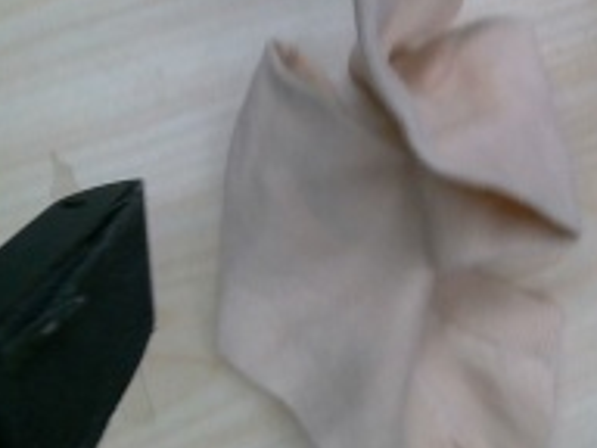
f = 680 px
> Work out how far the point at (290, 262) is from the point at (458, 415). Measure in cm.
It's about 7.1 cm.
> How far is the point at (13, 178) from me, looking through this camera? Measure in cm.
It's 22.9 cm away.
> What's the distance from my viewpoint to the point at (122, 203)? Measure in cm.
Maybe 9.0 cm.
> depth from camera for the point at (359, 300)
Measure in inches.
I'd say 8.5 in.
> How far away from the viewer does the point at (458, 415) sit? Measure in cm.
Roughly 21.0 cm.
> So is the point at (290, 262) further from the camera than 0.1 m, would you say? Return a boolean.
True
